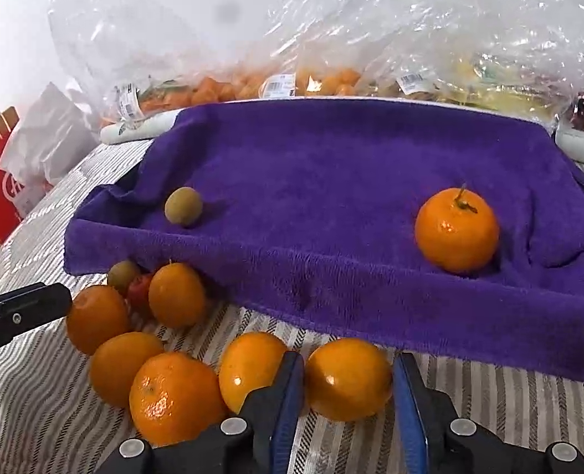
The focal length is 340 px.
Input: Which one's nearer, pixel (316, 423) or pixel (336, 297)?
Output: Pixel (316, 423).
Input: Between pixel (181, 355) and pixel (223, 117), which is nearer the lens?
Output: Pixel (181, 355).
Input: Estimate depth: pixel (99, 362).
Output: About 13.3 centimetres.
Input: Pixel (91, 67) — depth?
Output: About 35.2 centimetres.
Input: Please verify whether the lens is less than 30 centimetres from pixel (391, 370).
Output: Yes.
